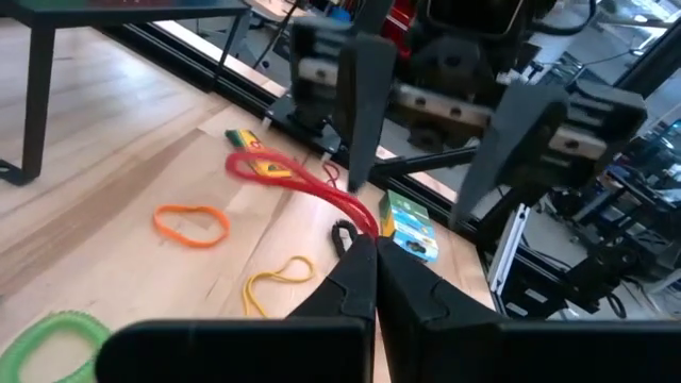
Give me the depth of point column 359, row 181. It's roughly 14.1 centimetres from the lens.
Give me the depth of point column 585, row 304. It's roughly 65.0 centimetres from the lens.
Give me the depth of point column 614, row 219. It's roughly 393.4 centimetres from the lens.
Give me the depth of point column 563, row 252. It's roughly 341.2 centimetres from the lens.
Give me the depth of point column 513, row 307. It's roughly 65.0 centimetres from the lens.
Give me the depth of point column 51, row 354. It's roughly 19.3 centimetres from the lens.
